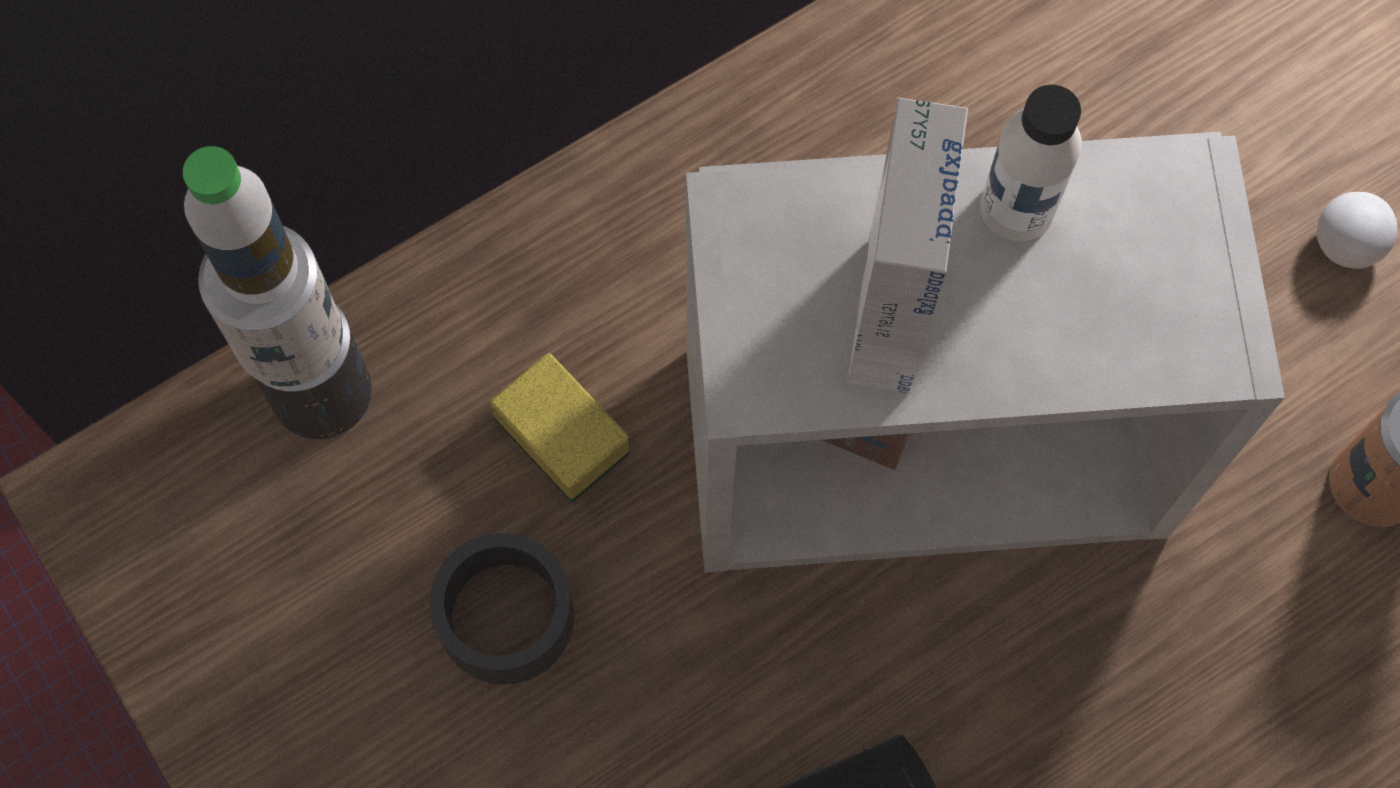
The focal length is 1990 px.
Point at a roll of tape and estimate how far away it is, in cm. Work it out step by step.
Pixel: (479, 561)
Opposite edges: (470, 541), (537, 675)
Size in the image = √((537 − 470)² + (675 − 541)²) = 150 px
True size ≈ 10.2 cm
Distance from the camera = focal length × true size ÷ size in the image = 1990 × 10.2 ÷ 150 = 135.3 cm
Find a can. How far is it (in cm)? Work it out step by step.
Pixel: (280, 325)
Opposite edges: (222, 332), (327, 287)
Size in the image = √((327 − 222)² + (332 − 287)²) = 114 px
True size ≈ 7.1 cm
Distance from the camera = focal length × true size ÷ size in the image = 1990 × 7.1 ÷ 114 = 123.9 cm
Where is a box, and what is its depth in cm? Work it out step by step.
Pixel: (908, 243)
Opposite edges: (869, 240), (948, 252)
Size in the image = √((948 − 869)² + (252 − 240)²) = 80 px
True size ≈ 3.9 cm
Distance from the camera = focal length × true size ÷ size in the image = 1990 × 3.9 ÷ 80 = 97.0 cm
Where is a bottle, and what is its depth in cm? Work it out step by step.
Pixel: (238, 227)
Opposite edges: (200, 242), (272, 206)
Size in the image = √((272 − 200)² + (242 − 206)²) = 80 px
True size ≈ 4.7 cm
Distance from the camera = focal length × true size ÷ size in the image = 1990 × 4.7 ÷ 80 = 116.9 cm
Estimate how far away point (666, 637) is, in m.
1.39
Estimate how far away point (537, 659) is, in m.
1.34
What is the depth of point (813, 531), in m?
1.40
